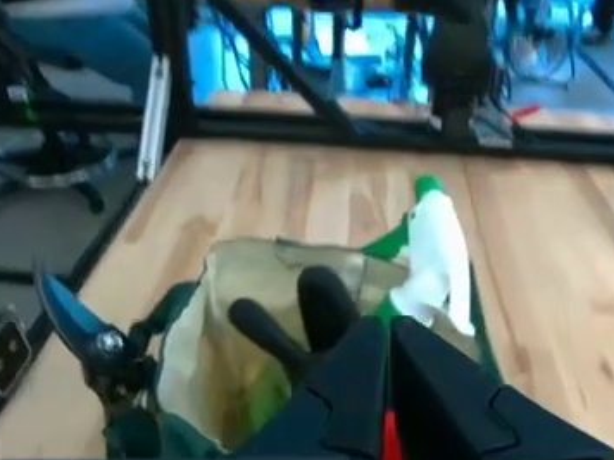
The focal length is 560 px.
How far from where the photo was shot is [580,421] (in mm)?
388

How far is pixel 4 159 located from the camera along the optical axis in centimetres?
227.4

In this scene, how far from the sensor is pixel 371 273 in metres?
0.29

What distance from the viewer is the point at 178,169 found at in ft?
2.27

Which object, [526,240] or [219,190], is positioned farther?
[219,190]

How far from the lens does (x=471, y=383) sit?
0.246ft

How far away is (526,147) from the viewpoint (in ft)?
2.37

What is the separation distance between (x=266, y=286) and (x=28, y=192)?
2.19 meters

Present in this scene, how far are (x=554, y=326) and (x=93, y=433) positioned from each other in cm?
37.1

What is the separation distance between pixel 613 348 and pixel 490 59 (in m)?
0.38

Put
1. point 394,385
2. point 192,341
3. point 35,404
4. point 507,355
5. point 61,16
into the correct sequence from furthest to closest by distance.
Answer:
point 61,16
point 507,355
point 35,404
point 192,341
point 394,385

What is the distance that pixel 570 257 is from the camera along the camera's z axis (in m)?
0.55

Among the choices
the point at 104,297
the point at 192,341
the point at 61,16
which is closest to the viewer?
the point at 192,341

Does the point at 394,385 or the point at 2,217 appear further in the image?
the point at 2,217

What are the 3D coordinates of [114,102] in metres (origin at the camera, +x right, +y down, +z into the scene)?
(-0.265, -0.176, 0.804)

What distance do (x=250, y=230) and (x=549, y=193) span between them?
356 millimetres

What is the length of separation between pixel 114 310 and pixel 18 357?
8.8cm

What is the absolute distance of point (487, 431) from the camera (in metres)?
0.06

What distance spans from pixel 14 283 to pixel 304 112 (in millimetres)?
1359

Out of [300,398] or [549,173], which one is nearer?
[300,398]

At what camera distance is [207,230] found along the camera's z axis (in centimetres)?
58.5

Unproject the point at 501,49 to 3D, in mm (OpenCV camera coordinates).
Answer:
(232, -216, 665)

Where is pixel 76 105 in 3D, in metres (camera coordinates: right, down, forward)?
(-0.314, -0.170, 0.798)
